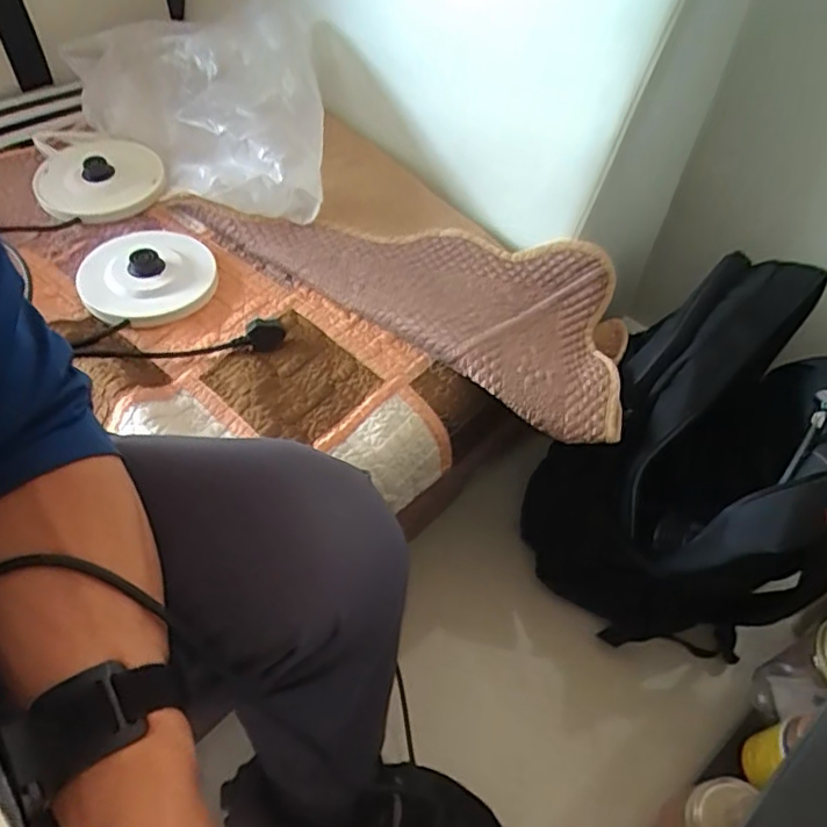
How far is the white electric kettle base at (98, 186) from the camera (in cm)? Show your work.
Edges: (32, 189), (165, 172)
Real size ≈ 15.0 cm
Apparent size = √((165 − 32)² + (189 − 172)²) = 134 px
Focal length ≈ 660 px
Distance = focal length × real size ÷ apparent size = 660 × 15.0 ÷ 134 = 73.9 cm
